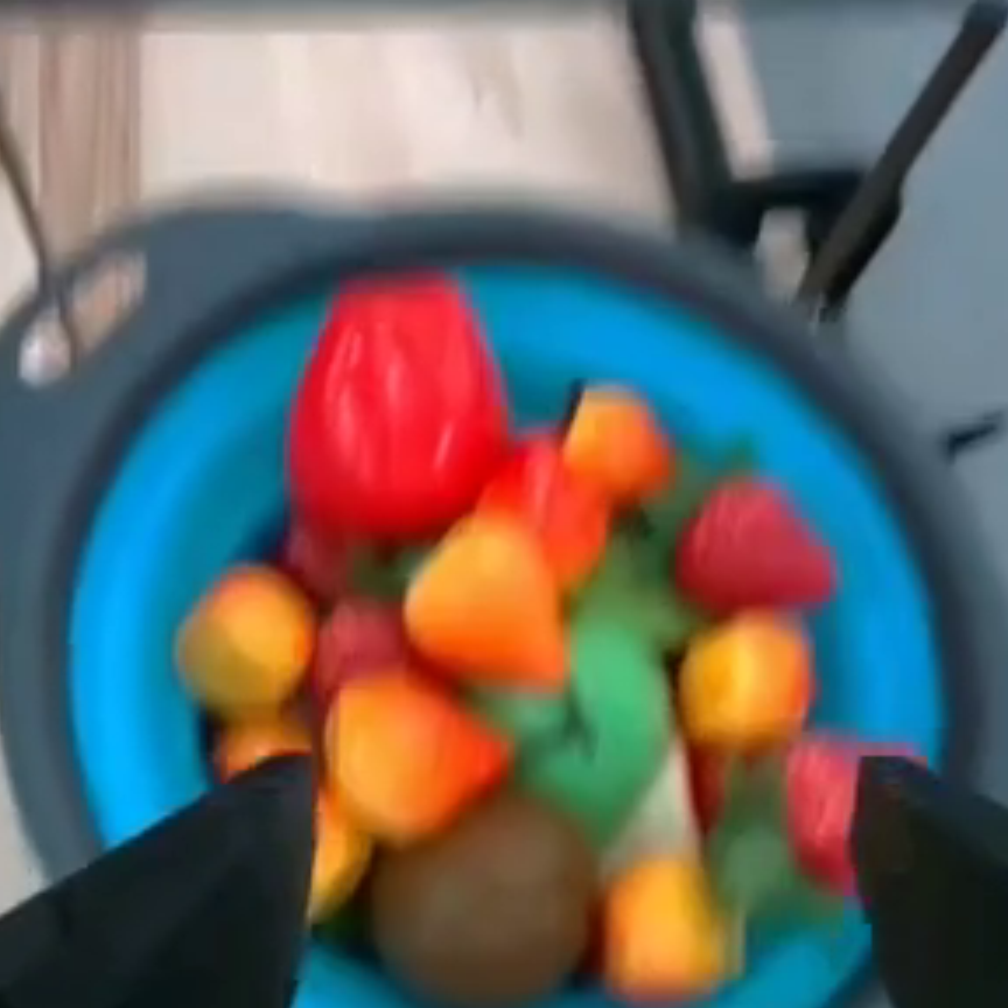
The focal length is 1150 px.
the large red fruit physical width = 0.047 m
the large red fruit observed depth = 0.245 m
